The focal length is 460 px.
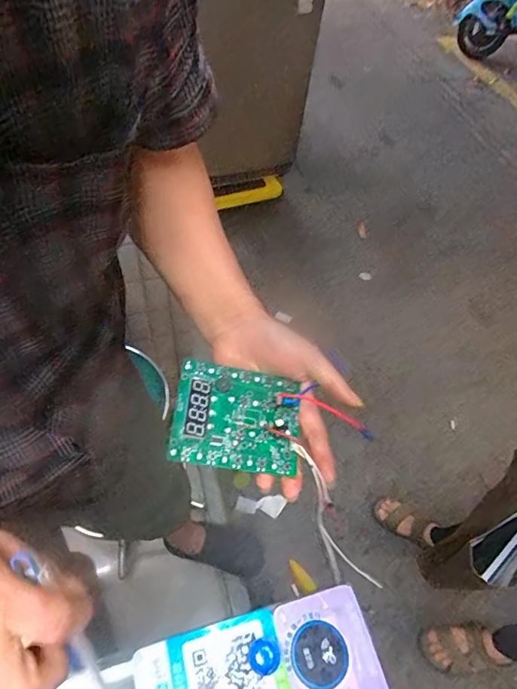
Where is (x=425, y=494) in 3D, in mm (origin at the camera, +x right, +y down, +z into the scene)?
(552, 497, 1519)

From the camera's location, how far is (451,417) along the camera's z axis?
68.91 inches

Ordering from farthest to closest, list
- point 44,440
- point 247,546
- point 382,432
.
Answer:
1. point 382,432
2. point 247,546
3. point 44,440

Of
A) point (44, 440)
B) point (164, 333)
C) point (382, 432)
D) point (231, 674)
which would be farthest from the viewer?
point (382, 432)

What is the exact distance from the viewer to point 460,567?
1320mm

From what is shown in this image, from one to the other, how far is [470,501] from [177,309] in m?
1.11

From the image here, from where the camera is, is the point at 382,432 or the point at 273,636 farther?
the point at 382,432

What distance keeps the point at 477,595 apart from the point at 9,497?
1.38 metres

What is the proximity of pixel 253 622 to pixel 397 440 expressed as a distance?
1.41 meters

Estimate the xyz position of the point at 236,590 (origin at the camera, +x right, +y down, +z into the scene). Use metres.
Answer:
(-0.060, 0.664, 1.241)

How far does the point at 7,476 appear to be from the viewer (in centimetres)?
35.4

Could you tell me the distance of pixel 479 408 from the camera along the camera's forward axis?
1.74 meters

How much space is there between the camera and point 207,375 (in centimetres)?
42.4

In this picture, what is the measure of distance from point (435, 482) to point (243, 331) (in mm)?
1365

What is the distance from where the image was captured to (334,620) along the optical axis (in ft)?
1.42

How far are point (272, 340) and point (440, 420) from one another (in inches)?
60.48

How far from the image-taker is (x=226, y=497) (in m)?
1.50

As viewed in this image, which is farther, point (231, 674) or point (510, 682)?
point (510, 682)

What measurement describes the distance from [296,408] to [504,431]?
147.2 centimetres

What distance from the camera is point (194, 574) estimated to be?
4.165 ft

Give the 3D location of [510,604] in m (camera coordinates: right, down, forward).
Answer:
(0.685, 0.705, 1.249)

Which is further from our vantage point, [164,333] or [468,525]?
[468,525]

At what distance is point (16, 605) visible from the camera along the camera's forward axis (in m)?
0.28
